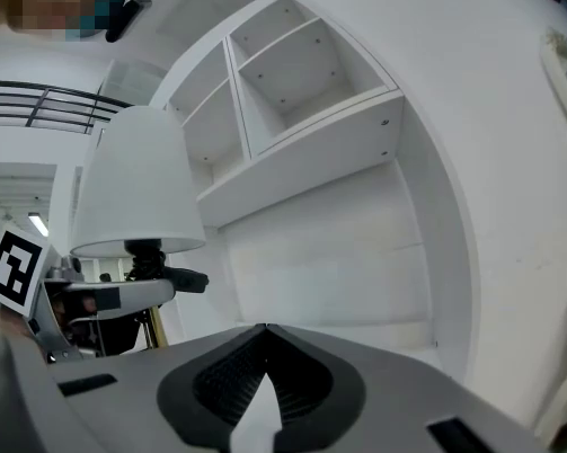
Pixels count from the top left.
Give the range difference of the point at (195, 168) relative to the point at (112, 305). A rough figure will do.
How much farther the point at (195, 168) is than the point at (112, 305) from the camera: 0.60m.
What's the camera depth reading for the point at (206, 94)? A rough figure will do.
Measured from the camera, the point at (206, 94) is 0.68m away.
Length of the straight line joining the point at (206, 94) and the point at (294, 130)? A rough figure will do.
The 3D distance between the point at (206, 94) and the point at (294, 130) comes to 0.73m.
